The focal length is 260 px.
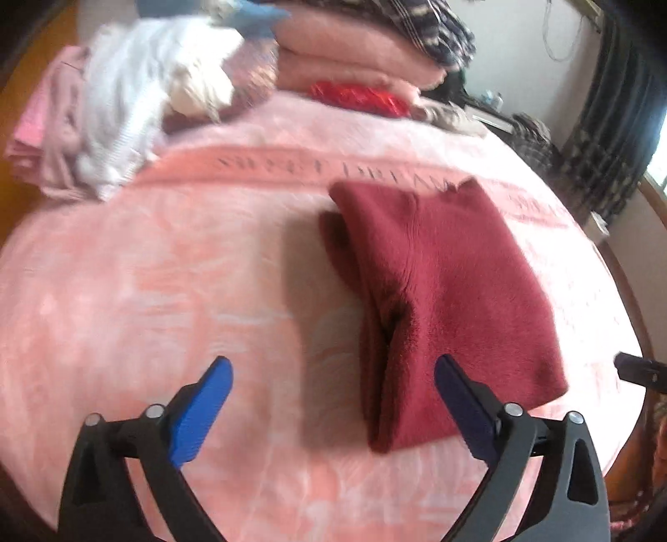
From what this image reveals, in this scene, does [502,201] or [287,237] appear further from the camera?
[502,201]

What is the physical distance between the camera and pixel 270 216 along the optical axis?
31.3cm

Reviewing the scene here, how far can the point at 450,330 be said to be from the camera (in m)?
0.195

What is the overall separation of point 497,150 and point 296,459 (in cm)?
92.2

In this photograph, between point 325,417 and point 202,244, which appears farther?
point 202,244

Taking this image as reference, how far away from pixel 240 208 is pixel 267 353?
0.659ft

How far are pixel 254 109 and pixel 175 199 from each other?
0.409 metres

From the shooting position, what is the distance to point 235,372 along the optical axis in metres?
0.204

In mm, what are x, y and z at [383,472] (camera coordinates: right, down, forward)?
(42, 158, 169)

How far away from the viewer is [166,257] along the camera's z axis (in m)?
0.261

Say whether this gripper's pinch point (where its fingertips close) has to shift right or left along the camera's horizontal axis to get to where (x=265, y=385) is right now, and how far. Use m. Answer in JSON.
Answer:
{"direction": "left", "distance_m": 0.057}

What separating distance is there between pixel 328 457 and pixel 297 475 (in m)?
0.029

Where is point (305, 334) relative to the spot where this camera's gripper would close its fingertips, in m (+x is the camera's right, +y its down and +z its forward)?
(-0.025, 0.012, 0.102)

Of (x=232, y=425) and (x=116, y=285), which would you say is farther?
(x=116, y=285)

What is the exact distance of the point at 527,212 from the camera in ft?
1.386

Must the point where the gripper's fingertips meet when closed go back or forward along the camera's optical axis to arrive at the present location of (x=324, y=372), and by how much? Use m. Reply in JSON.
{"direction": "forward", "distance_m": 0.084}

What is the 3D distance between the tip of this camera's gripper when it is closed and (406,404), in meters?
0.064

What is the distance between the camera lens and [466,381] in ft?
0.281

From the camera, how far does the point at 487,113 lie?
1.169m

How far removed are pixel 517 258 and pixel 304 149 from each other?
39.2 centimetres

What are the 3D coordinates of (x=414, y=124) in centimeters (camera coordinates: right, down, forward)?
(23.2, -44.9, 59.4)

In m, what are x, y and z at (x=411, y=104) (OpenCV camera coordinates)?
(0.255, -0.579, 0.652)

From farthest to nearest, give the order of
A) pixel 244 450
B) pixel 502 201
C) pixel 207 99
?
pixel 502 201
pixel 207 99
pixel 244 450

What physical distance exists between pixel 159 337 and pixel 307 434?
16.9 centimetres

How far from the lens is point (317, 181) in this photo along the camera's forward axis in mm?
369

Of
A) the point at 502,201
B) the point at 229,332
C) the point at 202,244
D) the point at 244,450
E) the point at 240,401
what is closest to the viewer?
the point at 244,450

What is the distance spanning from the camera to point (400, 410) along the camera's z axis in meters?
0.143
